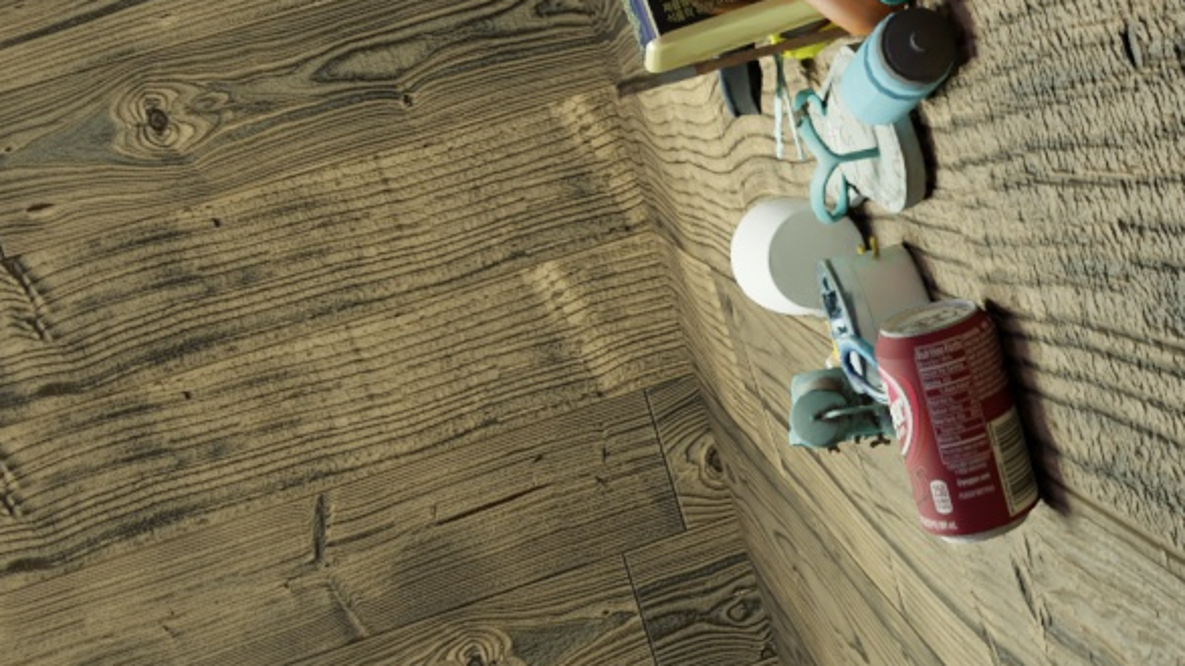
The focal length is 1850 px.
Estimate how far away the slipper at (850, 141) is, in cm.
109.6
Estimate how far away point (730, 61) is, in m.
1.016
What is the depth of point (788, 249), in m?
1.209
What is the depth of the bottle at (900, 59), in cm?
89.6
